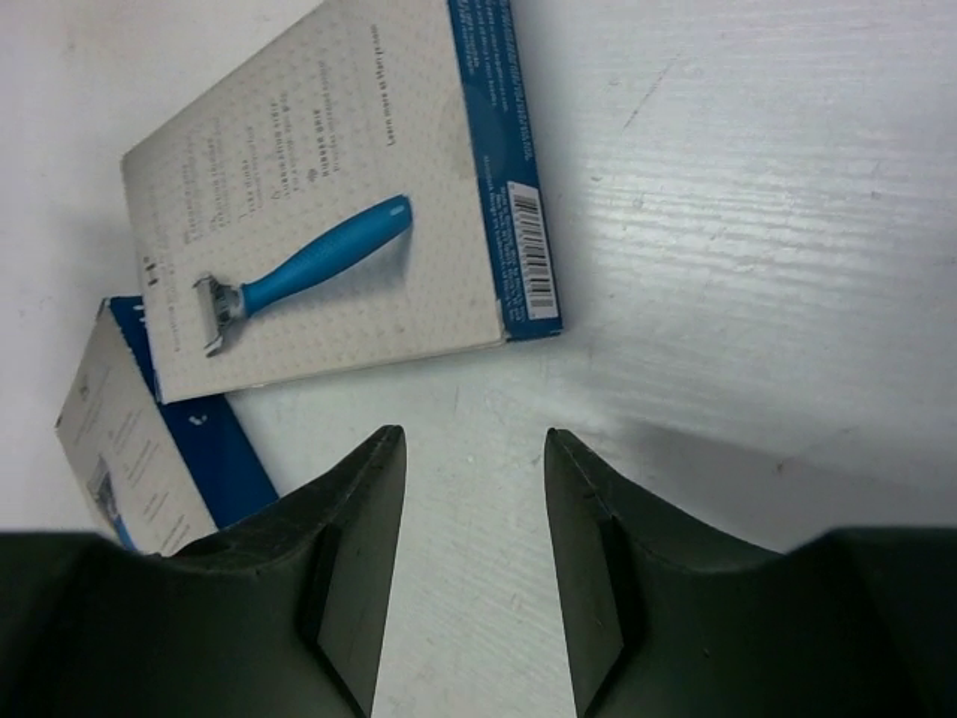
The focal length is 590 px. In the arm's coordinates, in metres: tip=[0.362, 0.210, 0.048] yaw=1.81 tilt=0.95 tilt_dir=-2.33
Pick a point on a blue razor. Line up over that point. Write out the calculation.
Blue razor: pixel (228, 305)
Where the gripper would land: (548, 404)
Offset right in the image: about -0.117 m
Offset up in the image: about 0.028 m
Image right, in the arm's axes = (cos(yaw), sin(yaw)) = (cos(1.81), sin(1.81)) = (-0.237, 0.972)
Image up, in the arm's axes = (-sin(yaw), cos(yaw)) = (-0.972, -0.237)
Move = offset right * image right + offset up * image up = -0.117 * (-0.237, 0.972) + 0.028 * (-0.972, -0.237) = (0.001, -0.120) m
Target = tip + move = (0.362, 0.210) + (0.001, -0.120) = (0.363, 0.090) m
Length of the move = sqrt(0.001^2 + (-0.120)^2) = 0.120 m
Lined up to begin with (within 0.02 m)? 0.120 >= 0.02, so no
